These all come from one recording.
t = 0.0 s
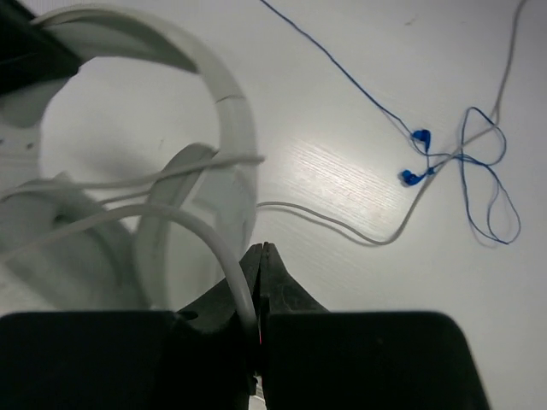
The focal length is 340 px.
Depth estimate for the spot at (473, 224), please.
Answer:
456 mm
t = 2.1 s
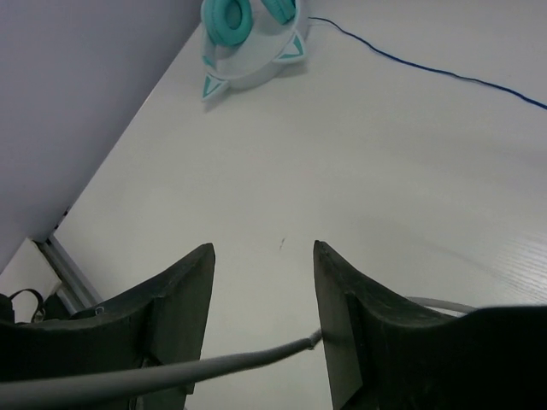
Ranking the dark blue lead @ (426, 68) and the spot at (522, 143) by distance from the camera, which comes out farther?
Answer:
The dark blue lead @ (426, 68)
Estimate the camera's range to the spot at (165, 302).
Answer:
84 mm
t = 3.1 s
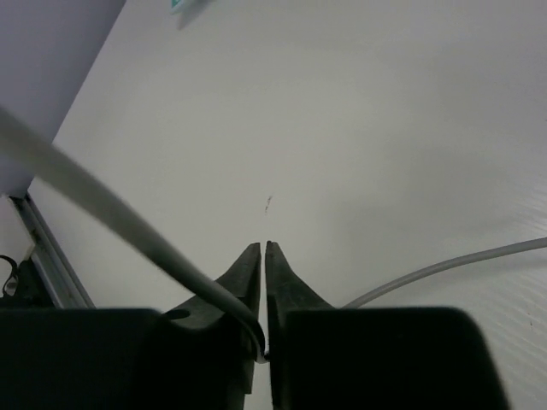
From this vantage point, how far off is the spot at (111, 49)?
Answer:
488 mm
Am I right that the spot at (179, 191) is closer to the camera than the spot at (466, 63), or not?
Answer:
No
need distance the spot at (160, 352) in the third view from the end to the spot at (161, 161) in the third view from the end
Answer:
420 mm
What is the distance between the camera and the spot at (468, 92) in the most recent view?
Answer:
194 mm
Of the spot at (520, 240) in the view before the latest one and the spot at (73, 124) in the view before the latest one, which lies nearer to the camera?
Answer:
The spot at (520, 240) in the view before the latest one
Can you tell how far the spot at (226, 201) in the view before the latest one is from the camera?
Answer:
415 mm
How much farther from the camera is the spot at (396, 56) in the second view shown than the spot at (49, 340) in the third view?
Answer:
347 mm
